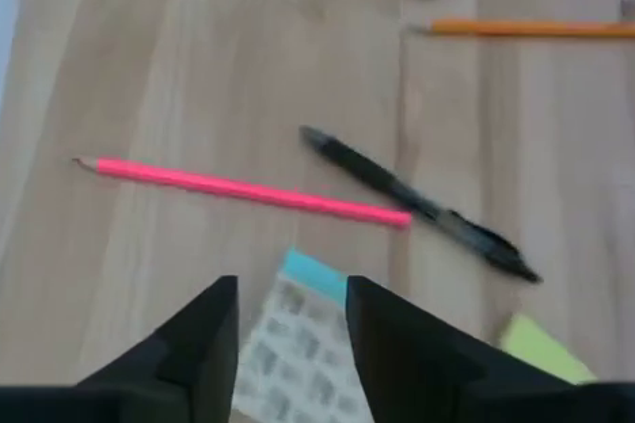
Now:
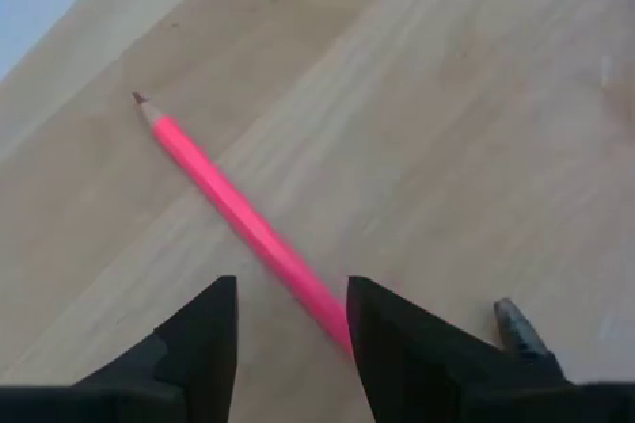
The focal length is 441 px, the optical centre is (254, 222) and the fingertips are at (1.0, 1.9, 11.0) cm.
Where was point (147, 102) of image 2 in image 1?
[81, 158]
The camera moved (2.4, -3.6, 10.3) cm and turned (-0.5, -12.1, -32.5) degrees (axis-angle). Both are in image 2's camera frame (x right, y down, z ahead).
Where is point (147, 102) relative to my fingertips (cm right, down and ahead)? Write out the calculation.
In image 1: (81, 158)
Lens distortion: small
Corrected for the turn = (81, 158) rotated by (0.5, 12.1, 32.5) degrees = (235, 103)
Disparity in x = 235 - 147 = 88 px
Pixels from centre = 235 - 254 = -19 px
Depth = (focal length * move right - pixels from centre * move ahead) / disparity = (441 * 2.4 - (-19) * 10.3) / 88 = (1058.4 - (-195.7)) / 88 = 1254.1 / 88 = 14.3 cm
Right of the camera = (x - centre x) * depth / focal length = (147 - 254) * 14.3 / 441 = -3.5 cm
Down from the camera = (y - centre y) * depth / focal length = (102 - 222) * 14.3 / 441 = -3.9 cm
From the fingertips = (right, down, depth) - fingertips = (-3.5, -3.9, 14.3) - (1.0, 1.9, 11.0) = (-4.5, -5.8, 3.3) cm
Between the fingers? no
